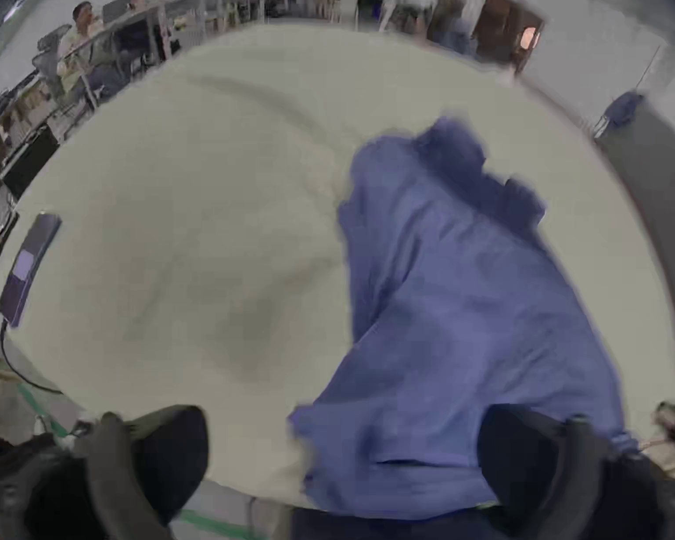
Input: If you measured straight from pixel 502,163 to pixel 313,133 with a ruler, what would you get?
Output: 31.6 cm
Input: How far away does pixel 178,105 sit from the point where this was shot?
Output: 32.5 cm
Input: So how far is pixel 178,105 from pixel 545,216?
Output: 64.7 cm
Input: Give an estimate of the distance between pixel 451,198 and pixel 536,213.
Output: 15.7 cm
